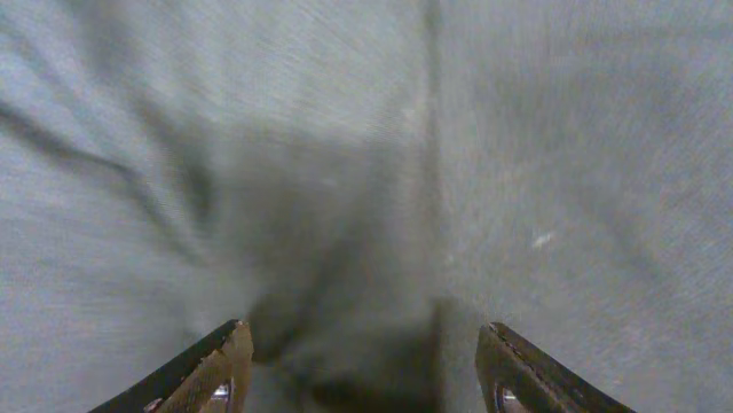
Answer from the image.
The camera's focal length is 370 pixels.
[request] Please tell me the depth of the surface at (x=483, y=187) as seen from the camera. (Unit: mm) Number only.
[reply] 124
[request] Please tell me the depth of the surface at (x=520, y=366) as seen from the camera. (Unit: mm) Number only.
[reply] 71
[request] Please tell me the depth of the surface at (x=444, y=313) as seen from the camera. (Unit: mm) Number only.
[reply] 120
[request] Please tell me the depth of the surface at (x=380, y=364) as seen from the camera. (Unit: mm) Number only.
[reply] 117
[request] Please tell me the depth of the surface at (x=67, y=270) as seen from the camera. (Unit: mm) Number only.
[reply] 107
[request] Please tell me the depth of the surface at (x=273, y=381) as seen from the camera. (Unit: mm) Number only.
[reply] 113
